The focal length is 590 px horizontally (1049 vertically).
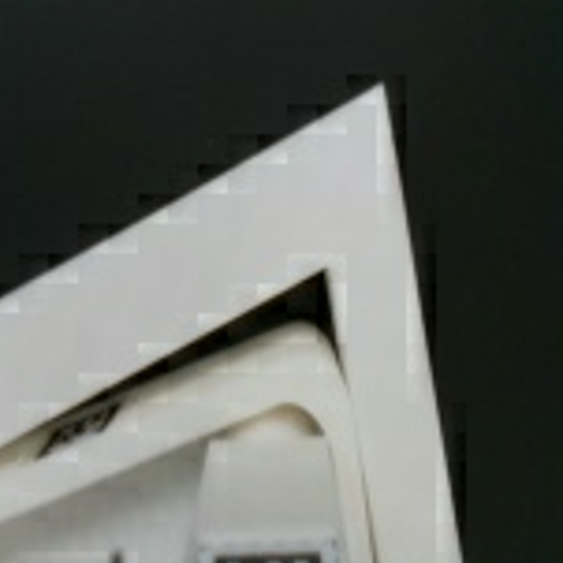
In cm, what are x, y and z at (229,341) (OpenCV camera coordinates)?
(-1.5, 1.0, 16.8)

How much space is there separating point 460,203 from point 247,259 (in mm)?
67

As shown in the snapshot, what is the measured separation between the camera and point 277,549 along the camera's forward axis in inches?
4.36

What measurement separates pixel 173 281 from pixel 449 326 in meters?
0.083

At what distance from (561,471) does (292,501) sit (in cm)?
9.9

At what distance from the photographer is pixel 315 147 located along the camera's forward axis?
0.148m

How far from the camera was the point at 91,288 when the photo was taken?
0.150 meters

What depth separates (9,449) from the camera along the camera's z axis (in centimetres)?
15.8

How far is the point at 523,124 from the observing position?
0.571ft

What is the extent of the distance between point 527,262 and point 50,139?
0.467 feet

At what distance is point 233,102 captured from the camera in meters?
0.173

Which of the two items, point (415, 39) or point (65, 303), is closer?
point (65, 303)

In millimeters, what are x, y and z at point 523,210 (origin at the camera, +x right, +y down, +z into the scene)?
(71, -12, 176)

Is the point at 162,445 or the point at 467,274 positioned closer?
the point at 162,445

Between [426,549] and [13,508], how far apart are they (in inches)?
4.22

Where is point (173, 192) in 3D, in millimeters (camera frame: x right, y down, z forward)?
(-32, -15, 175)

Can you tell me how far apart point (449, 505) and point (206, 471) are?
0.063 metres

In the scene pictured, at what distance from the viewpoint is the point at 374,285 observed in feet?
0.489

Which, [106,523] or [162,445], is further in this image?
[106,523]

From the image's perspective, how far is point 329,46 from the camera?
17.2 cm

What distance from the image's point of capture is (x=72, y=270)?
5.89 inches
